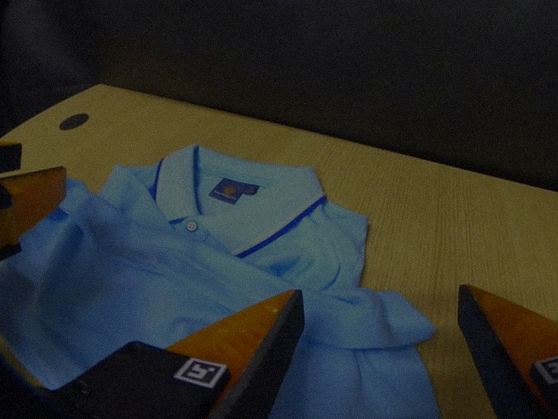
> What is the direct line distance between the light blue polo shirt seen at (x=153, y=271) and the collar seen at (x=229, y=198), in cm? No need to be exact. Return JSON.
{"result_cm": 12}
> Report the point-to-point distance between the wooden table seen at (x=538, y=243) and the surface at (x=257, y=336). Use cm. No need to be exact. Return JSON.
{"result_cm": 27}
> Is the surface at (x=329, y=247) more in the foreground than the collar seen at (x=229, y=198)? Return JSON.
{"result": true}
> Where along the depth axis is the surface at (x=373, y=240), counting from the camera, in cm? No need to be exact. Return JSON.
{"result_cm": 25}
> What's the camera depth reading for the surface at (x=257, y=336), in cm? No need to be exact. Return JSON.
{"result_cm": 11}
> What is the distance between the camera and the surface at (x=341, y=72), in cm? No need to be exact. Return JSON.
{"result_cm": 31}
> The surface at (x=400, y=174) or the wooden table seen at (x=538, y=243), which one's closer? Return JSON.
{"result": "wooden table seen at (x=538, y=243)"}
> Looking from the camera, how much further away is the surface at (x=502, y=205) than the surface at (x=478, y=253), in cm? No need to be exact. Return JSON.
{"result_cm": 4}
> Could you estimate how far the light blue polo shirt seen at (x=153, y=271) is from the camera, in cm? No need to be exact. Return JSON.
{"result_cm": 21}
